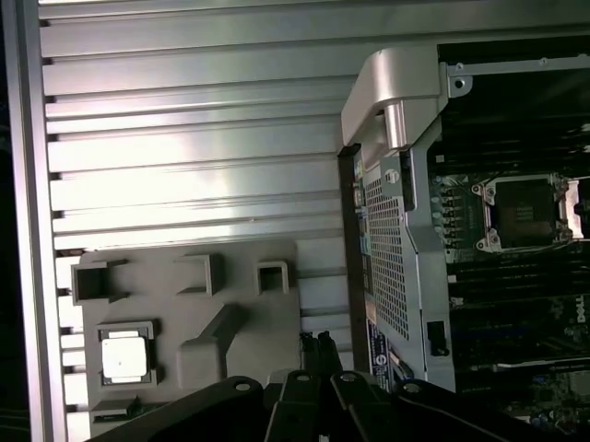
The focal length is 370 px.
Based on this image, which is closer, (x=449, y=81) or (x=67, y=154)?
(x=449, y=81)

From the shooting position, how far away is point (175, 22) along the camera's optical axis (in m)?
0.375

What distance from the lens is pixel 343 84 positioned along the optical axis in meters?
0.374

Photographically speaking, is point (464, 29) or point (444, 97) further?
point (464, 29)

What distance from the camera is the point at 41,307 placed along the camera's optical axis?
14.61 inches

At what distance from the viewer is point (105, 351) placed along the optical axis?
349mm

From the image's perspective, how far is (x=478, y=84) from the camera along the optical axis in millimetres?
217

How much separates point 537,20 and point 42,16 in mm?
512

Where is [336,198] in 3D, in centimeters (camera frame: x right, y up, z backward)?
(4.4, 3.0, -37.5)

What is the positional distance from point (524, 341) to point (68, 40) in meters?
0.533

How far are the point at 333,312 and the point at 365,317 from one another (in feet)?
0.111

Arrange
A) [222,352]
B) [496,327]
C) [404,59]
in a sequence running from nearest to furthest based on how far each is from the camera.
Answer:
[404,59], [222,352], [496,327]

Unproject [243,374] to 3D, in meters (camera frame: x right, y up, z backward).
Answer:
(-0.050, -0.147, -0.366)

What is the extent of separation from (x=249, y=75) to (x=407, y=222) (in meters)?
0.246

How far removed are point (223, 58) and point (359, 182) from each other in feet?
0.627

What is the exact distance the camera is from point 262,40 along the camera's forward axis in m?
0.374

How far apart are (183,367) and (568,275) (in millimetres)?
365

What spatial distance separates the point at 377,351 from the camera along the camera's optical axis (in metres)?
0.356

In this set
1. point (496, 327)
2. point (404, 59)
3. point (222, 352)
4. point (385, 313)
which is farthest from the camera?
point (496, 327)

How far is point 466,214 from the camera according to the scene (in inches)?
14.06

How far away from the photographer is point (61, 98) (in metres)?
0.374

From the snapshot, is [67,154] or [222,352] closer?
[222,352]

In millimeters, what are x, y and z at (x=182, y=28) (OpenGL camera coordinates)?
(-115, 207, -375)
